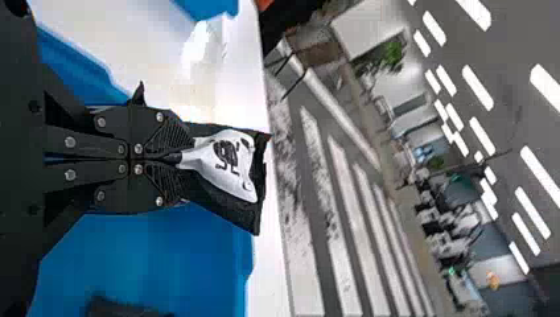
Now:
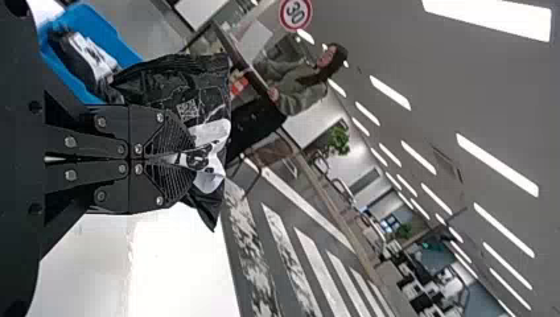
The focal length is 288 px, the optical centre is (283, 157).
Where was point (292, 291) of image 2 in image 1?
[314, 189]
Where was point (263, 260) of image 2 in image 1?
[293, 157]
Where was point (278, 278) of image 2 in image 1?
[303, 174]
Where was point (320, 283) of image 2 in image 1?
[342, 190]
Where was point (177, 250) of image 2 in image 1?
[229, 104]
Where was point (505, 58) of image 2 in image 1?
out of view
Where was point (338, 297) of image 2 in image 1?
[356, 205]
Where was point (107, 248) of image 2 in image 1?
[177, 83]
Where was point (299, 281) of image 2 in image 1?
[322, 183]
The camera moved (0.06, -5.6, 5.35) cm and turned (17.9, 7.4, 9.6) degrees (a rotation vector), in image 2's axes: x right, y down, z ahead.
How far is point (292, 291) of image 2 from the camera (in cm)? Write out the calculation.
Match in image 1: (314, 189)
Lens distortion: small
Without the rotation = (314, 189) rotated by (-17.9, -7.4, -9.6) degrees = (291, 283)
Disparity in y = 283 - 291 = -8 px, too small to triangulate
Depth by eye ~ 250.0 cm
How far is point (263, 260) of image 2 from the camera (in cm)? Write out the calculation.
Match in image 1: (293, 157)
Lens distortion: small
Without the rotation = (293, 157) rotated by (-17.9, -7.4, -9.6) degrees = (263, 251)
Disparity in y = 251 - 260 = -9 px, too small to triangulate
Depth by eye ~ 244.5 cm
